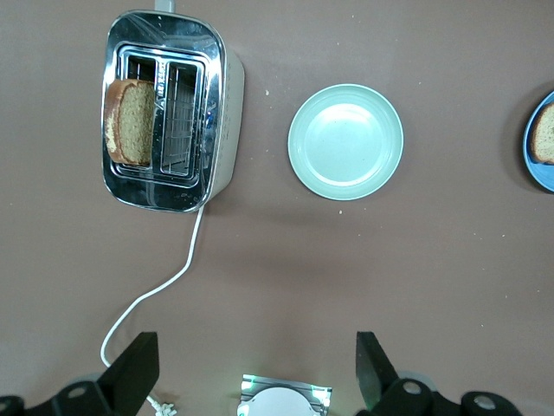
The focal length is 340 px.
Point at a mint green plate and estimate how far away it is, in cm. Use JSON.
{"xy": [344, 134], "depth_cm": 59.3}
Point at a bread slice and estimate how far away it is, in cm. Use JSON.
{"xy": [130, 97], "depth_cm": 39.8}
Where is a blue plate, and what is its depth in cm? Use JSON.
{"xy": [537, 168], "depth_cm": 59.0}
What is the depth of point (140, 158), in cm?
44.1
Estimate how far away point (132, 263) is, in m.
0.677
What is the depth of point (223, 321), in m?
0.700
